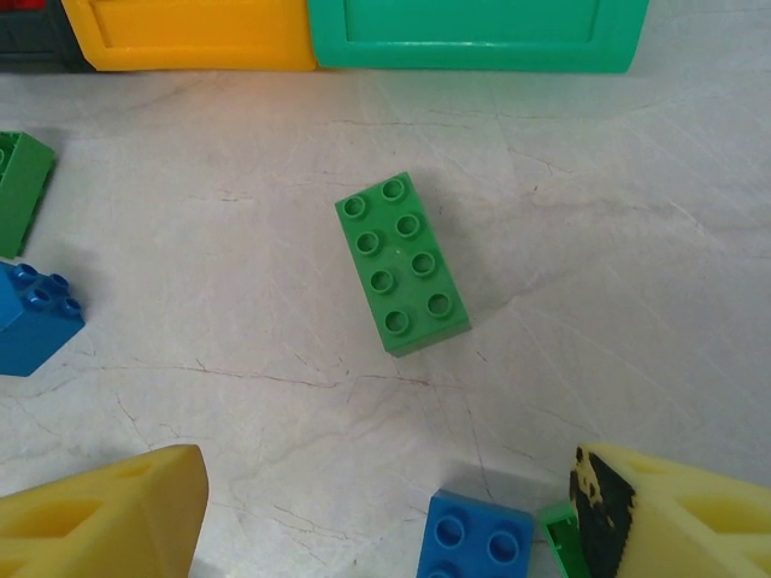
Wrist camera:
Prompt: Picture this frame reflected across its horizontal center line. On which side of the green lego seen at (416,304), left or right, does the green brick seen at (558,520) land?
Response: right

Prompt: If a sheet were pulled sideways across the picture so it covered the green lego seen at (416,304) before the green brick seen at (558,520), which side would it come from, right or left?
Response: left

